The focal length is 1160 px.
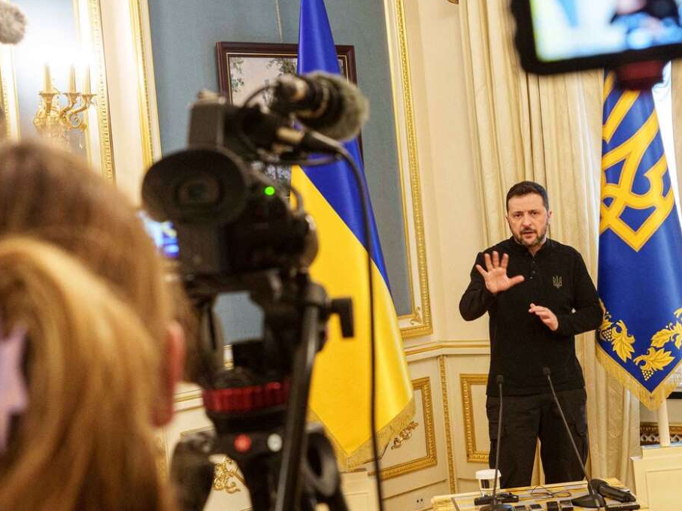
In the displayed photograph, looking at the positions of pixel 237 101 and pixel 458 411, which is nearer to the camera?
pixel 237 101

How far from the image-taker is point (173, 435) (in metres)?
4.97

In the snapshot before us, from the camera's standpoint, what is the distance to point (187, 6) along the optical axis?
505 cm

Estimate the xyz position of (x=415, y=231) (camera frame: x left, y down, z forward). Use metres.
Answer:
(-0.37, -0.12, 5.87)

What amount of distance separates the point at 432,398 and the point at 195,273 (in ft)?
15.0

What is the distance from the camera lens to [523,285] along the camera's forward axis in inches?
181

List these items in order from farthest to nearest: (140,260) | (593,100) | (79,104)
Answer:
(593,100) > (79,104) > (140,260)

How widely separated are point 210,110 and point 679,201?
4145mm

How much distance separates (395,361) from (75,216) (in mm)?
3881

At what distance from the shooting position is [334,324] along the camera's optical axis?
4.44 m

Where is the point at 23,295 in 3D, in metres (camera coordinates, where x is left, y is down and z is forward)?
(0.20, 0.03, 0.73)

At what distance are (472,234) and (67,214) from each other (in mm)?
5073

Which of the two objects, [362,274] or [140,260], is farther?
[362,274]

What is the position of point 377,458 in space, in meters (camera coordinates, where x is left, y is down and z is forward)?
(-0.04, 0.24, 1.36)

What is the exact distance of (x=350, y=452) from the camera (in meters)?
4.69

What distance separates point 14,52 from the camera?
173 inches

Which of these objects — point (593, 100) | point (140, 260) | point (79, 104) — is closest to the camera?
point (140, 260)

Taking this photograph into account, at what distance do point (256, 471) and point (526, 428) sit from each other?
328 centimetres

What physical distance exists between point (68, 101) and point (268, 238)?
3357 mm

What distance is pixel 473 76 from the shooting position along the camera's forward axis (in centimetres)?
560

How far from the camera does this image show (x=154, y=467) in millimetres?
767

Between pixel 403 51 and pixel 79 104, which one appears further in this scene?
pixel 403 51

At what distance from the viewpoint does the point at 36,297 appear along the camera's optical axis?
0.72m
